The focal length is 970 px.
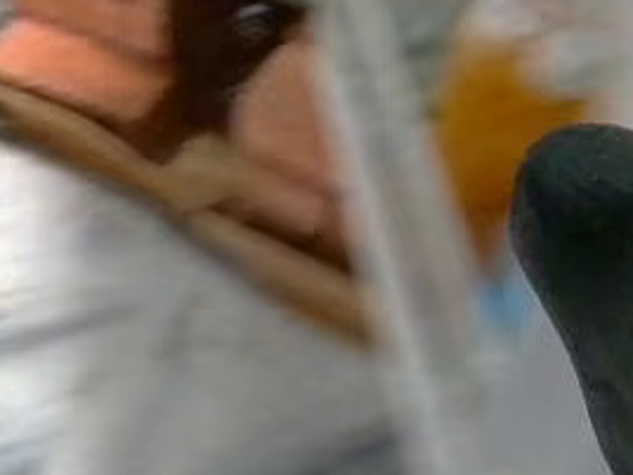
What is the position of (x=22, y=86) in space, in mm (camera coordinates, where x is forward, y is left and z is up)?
(962, 305, 155)

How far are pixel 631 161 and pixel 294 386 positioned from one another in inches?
31.72

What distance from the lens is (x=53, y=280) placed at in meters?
0.911

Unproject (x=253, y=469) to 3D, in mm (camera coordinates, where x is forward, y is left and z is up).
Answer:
(852, 57, -195)

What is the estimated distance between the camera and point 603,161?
9.6cm

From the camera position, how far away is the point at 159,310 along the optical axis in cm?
90.5

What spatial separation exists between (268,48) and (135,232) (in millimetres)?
264

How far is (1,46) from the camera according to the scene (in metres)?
0.986

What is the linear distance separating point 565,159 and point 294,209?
766 mm

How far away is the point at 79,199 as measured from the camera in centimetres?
96.1

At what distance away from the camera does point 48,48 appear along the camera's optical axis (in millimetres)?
986

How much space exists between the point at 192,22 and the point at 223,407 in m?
0.390

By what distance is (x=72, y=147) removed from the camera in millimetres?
969

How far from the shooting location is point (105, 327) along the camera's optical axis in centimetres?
89.3

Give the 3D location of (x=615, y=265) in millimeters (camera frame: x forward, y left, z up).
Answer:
(89, -25, -2)

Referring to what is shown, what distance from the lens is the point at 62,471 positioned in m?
0.831

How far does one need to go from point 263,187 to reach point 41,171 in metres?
0.264

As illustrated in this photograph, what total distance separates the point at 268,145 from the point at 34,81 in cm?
29.1
